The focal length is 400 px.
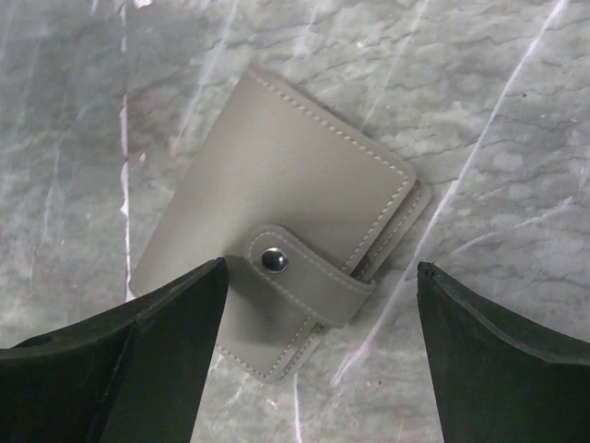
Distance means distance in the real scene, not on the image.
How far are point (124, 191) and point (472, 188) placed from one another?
5.65 inches

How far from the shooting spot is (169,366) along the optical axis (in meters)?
0.103

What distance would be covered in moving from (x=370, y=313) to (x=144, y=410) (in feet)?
0.313

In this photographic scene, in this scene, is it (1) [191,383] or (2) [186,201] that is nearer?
(1) [191,383]

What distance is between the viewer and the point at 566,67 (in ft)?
0.416

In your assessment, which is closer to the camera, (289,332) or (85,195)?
(289,332)

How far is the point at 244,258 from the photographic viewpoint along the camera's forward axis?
6.04 inches

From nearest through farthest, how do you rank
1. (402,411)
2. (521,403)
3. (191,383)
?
(521,403) < (191,383) < (402,411)

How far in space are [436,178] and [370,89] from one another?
4.1 centimetres

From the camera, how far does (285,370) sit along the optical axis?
170 mm

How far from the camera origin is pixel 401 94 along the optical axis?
0.467 ft

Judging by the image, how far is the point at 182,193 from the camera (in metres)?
0.165

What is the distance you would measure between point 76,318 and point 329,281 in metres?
0.131

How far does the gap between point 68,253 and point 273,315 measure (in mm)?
104

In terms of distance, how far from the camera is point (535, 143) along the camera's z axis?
13.4cm

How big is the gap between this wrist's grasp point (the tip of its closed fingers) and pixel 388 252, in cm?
2.7

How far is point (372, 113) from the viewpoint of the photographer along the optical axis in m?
0.146

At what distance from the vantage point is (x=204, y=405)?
0.629 feet

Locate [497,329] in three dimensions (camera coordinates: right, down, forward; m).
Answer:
(0.042, 0.022, 0.079)

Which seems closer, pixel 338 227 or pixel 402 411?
pixel 338 227

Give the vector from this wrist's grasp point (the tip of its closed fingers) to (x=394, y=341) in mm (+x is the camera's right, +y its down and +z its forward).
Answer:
(31, 31, 12)

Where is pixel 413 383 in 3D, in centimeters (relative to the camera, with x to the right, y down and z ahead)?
(5.0, 6.8, 16.3)

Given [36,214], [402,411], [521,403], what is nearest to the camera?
[521,403]

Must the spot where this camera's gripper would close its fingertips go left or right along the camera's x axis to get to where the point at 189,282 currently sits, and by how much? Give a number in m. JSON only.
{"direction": "left", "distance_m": 0.040}

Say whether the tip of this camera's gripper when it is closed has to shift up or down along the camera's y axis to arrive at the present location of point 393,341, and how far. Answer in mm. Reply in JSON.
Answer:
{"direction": "down", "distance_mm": 31}

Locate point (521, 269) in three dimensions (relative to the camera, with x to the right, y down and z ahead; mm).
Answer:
(86, 18, 143)
